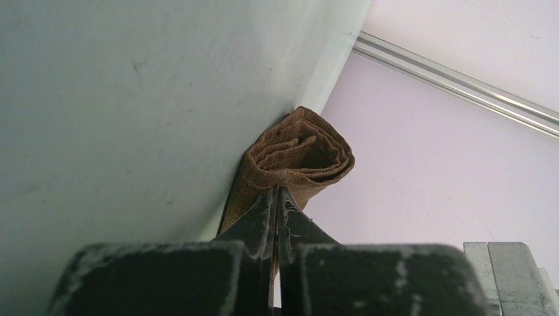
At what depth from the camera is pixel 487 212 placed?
1.661 ft

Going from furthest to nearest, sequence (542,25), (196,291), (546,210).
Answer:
1. (546,210)
2. (542,25)
3. (196,291)

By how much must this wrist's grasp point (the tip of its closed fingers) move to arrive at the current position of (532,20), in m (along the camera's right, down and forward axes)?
(0.296, -0.180, 0.179)

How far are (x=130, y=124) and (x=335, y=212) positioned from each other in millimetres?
518

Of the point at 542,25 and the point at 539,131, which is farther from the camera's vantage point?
the point at 539,131

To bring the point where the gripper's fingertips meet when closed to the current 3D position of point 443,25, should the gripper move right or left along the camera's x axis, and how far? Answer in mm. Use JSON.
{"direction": "right", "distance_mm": 233}

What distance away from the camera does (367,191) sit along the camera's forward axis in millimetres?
531

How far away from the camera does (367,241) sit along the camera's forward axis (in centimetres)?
52.6

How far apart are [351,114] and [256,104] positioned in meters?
0.465

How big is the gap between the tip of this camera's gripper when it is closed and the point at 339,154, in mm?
43

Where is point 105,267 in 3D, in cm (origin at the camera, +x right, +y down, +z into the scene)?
(-2.0, 1.2, 3.2)

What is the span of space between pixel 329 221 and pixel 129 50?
1.728 feet

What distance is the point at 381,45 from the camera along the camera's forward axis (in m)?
0.520

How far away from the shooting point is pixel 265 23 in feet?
0.251

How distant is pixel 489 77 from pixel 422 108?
0.111 meters

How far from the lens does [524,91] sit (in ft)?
1.520

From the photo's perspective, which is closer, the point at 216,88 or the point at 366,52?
the point at 216,88

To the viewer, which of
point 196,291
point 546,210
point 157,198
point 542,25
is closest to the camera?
point 196,291

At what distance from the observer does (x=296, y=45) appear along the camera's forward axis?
0.385ft

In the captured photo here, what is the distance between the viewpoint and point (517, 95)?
0.482m

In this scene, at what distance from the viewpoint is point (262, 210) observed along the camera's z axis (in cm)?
10.5

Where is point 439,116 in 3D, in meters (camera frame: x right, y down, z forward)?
(0.295, -0.080, 0.524)

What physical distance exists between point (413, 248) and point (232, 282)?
0.022 m

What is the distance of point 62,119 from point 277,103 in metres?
0.104

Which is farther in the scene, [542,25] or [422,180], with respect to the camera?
[422,180]

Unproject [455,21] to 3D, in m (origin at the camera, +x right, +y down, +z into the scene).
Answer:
(0.239, -0.189, 0.384)

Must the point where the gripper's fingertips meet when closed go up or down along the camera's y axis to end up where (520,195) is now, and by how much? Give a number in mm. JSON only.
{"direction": "down", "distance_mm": 48}
